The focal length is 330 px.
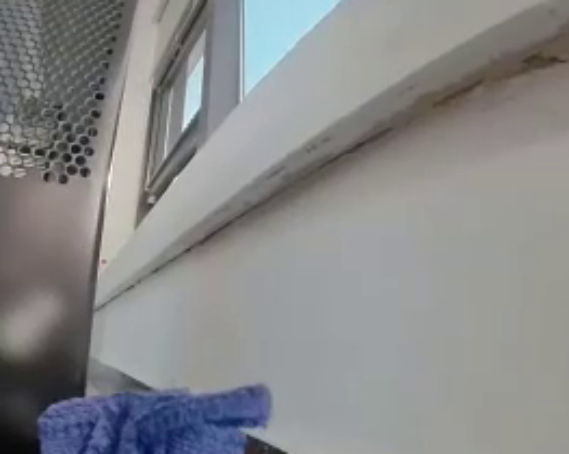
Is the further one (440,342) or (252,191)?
(252,191)

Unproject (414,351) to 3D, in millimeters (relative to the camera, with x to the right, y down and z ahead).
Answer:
(69, 58, 163)

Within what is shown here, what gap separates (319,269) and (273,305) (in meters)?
0.055

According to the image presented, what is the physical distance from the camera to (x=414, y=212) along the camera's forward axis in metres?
0.191

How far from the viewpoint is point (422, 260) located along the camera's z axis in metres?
0.178

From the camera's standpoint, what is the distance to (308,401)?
0.662 feet

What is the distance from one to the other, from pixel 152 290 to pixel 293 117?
449mm

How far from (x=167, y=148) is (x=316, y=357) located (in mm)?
2012

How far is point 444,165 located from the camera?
0.184m

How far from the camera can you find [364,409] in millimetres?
169

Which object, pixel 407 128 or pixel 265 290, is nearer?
pixel 407 128

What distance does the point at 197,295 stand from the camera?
394 mm

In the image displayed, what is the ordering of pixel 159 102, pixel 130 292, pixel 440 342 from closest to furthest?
pixel 440 342 → pixel 130 292 → pixel 159 102

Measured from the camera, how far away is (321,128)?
0.750ft

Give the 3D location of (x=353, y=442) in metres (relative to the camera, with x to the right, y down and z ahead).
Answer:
(0.047, 0.115, 0.163)

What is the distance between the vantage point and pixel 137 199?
1905 mm

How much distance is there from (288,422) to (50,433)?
17.8 cm
